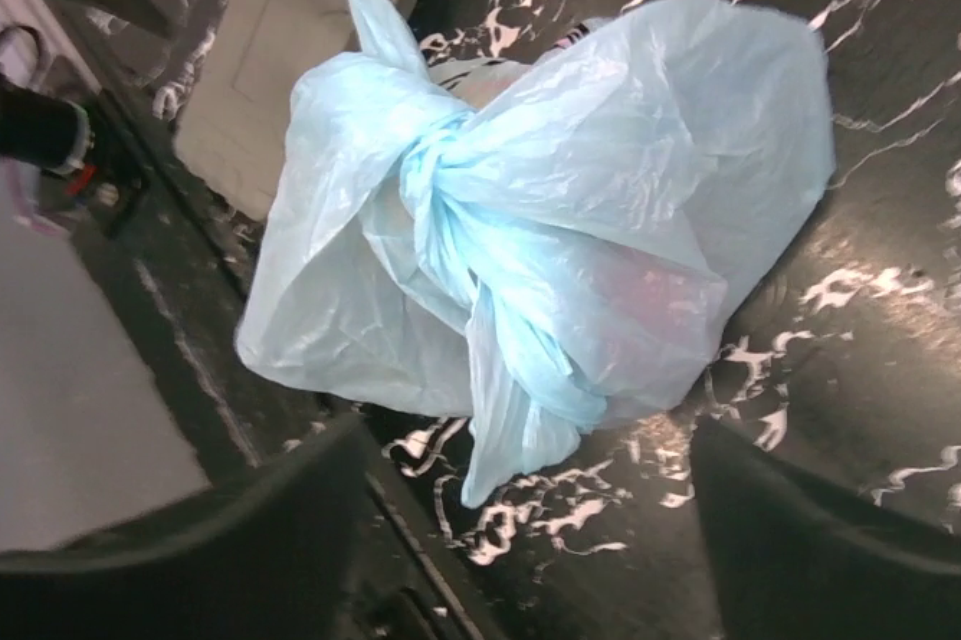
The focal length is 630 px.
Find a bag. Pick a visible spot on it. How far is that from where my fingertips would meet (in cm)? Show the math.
Where the fingertips would meet: at (526, 424), depth ≈ 14.9 cm
Bag: at (522, 248), depth ≈ 21.2 cm
Ahead = object depth - fingertip depth = 21.2 - 14.9 = 6.3 cm
Right of the fingertips ≈ -0.2 cm
Down from the fingertips ≈ -5.2 cm
Total distance = sqrt(ahead^2 + right^2 + down^2) = sqrt(6.3^2 + (-0.2)^2 + (-5.2)^2) = 8.2 cm
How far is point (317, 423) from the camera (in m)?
0.44
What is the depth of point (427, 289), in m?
0.25
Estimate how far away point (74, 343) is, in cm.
57.6
